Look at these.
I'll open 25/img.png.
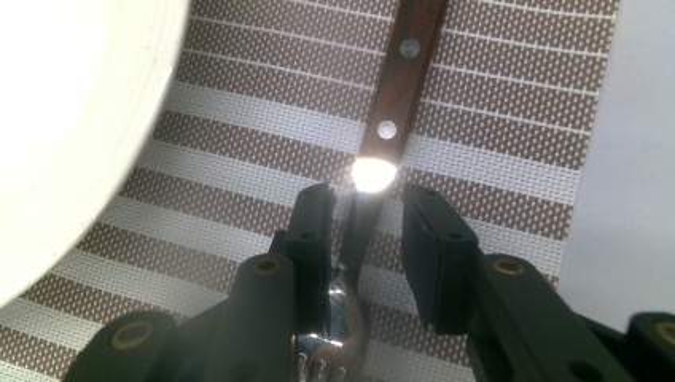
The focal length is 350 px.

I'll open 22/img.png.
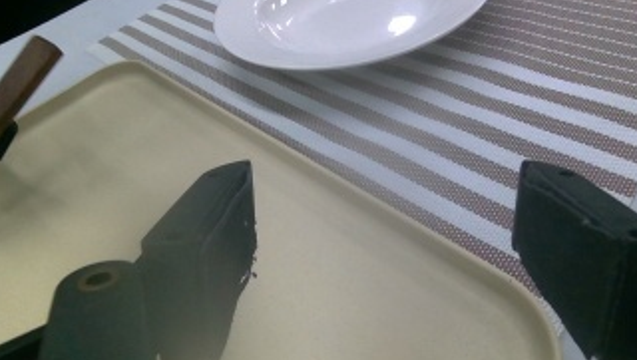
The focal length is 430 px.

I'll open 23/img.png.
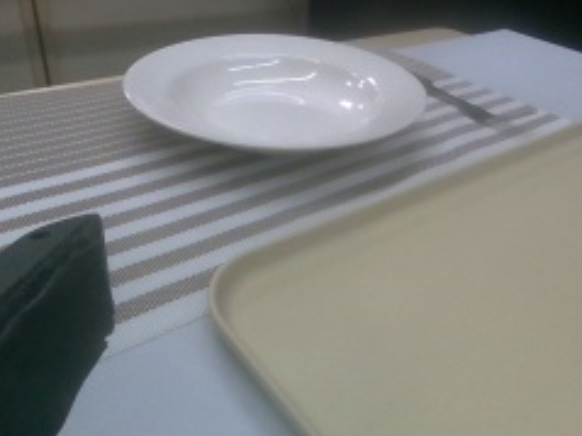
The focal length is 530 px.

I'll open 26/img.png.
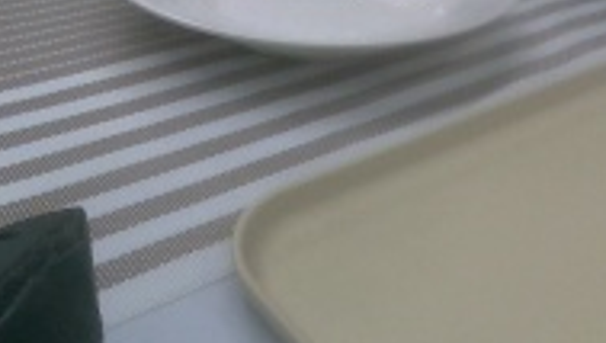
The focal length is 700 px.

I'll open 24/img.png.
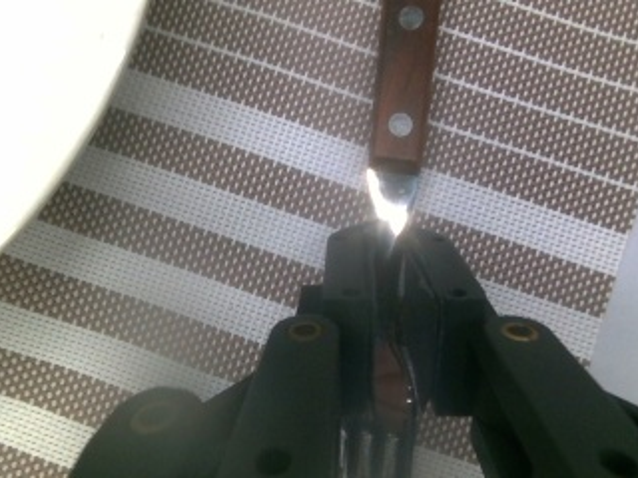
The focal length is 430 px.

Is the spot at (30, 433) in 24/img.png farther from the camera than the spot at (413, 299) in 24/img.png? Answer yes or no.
Yes

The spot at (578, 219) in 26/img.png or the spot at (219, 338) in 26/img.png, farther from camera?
The spot at (578, 219) in 26/img.png

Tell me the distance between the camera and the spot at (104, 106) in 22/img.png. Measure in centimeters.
34.3 cm

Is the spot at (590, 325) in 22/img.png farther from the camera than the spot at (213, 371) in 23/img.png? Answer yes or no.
No

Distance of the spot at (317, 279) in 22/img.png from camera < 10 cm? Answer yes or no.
No

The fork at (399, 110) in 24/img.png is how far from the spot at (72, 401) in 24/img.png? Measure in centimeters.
10.7 cm

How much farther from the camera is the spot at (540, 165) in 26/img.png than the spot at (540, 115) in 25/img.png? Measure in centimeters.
16.0 cm

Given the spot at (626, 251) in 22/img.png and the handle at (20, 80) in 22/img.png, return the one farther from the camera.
The handle at (20, 80) in 22/img.png

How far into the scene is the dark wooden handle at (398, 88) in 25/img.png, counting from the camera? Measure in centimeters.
10.9 cm

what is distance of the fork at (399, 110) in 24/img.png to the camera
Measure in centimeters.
9.0 cm

